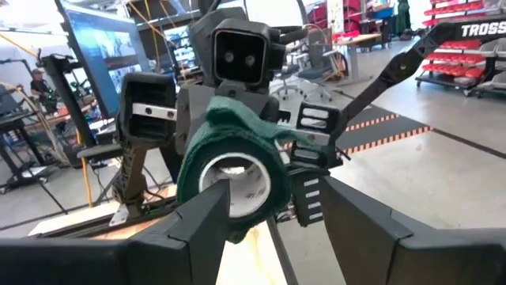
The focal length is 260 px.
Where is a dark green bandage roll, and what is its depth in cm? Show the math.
Location: (234, 135)
Opposite edges: (189, 142), (287, 201)
Apparent size = √((287 - 189)² + (201 - 142)²) = 114 px
True size ≈ 5.0 cm
Depth = focal length · true size / apparent size = 260 · 5.0 / 114 = 11.4 cm
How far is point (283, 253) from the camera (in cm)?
54.4
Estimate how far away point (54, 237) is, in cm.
76.7
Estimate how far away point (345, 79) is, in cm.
424.8
